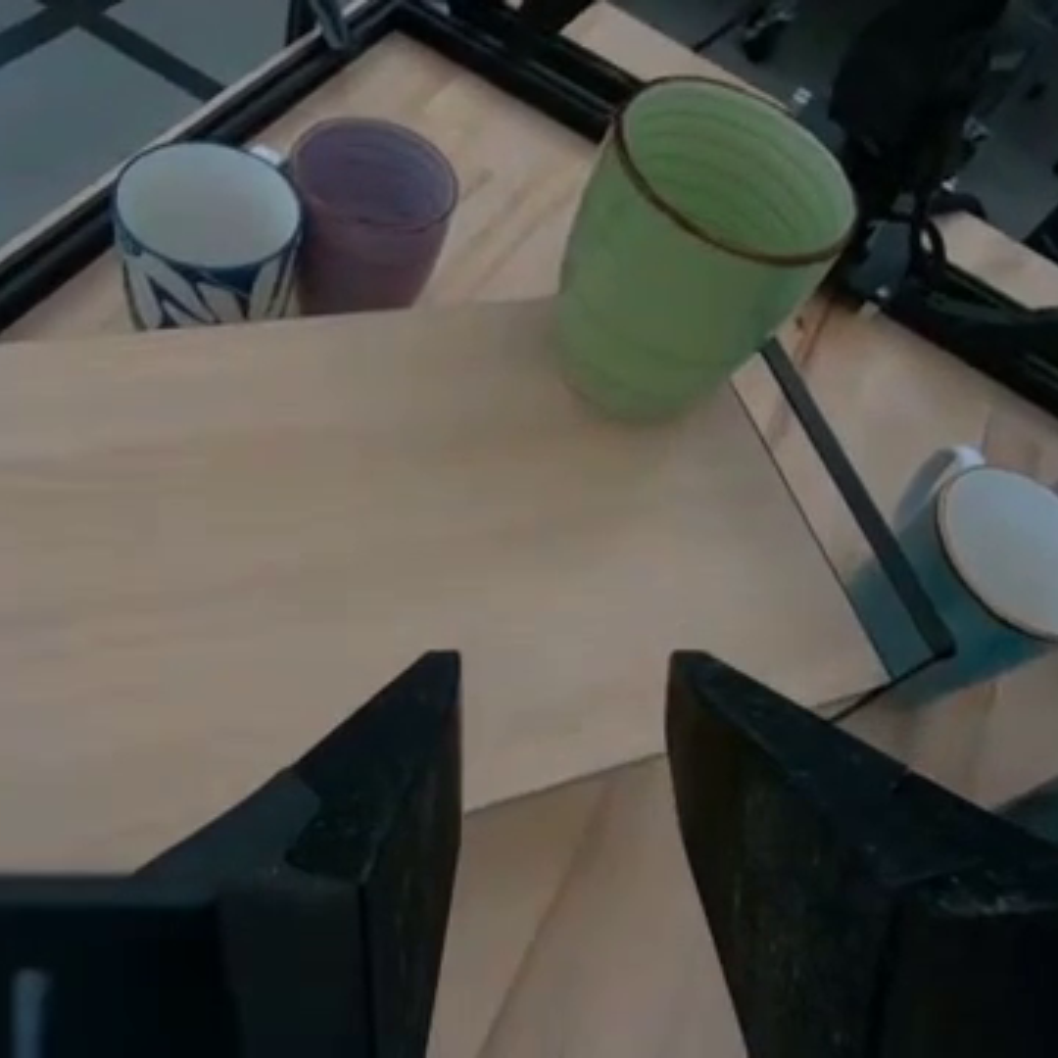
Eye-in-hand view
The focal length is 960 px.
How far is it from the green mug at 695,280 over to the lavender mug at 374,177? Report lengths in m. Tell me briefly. approx 0.256 m
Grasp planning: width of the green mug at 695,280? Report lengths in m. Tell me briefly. About 0.078 m.
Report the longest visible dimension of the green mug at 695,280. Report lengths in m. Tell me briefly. My estimate is 0.121 m.
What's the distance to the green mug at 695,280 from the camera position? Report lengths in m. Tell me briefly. About 0.302 m from the camera.
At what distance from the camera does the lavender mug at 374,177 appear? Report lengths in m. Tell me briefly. 0.498 m.
